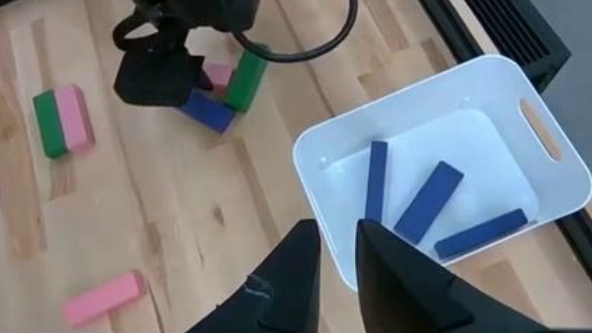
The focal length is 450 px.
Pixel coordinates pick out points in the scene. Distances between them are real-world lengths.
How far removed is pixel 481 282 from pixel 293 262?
0.349 metres

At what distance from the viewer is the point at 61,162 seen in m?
0.479

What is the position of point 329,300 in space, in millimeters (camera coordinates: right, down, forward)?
(29, 116, 395)

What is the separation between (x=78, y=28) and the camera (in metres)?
0.535

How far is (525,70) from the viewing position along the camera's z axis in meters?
0.748

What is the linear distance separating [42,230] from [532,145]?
18.32 inches

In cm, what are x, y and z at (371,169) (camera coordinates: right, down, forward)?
(6.7, 0.2, 40.6)

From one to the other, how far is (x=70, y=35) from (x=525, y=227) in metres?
0.522

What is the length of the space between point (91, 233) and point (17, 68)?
23.2 cm

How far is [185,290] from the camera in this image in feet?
1.365

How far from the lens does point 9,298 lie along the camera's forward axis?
437mm

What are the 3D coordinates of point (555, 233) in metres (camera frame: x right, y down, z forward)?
(0.223, 0.058, 0.385)

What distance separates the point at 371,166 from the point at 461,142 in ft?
0.295

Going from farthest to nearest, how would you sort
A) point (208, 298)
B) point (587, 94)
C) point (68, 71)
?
point (587, 94)
point (68, 71)
point (208, 298)

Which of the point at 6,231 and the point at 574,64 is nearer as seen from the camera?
the point at 6,231

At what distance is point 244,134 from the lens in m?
0.459

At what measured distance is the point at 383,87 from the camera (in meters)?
0.454

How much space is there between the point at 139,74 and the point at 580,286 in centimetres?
40.3

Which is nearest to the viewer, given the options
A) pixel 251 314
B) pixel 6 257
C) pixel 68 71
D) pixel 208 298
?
pixel 251 314

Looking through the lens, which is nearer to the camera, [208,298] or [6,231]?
[208,298]

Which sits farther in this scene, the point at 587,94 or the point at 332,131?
the point at 587,94

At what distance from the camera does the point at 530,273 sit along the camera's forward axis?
378mm

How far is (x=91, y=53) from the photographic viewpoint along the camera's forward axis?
52.0 cm
